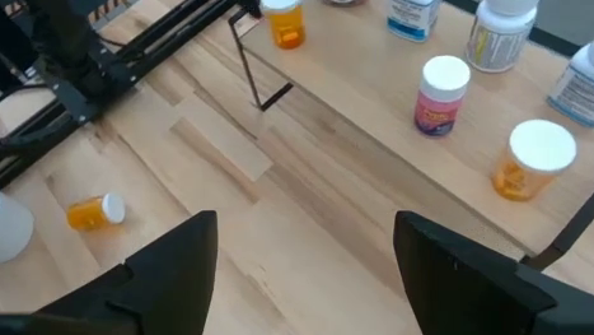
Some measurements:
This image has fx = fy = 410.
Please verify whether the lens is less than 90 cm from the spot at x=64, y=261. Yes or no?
Yes.
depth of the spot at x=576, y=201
36.8 cm.
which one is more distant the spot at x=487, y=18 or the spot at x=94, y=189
The spot at x=94, y=189.
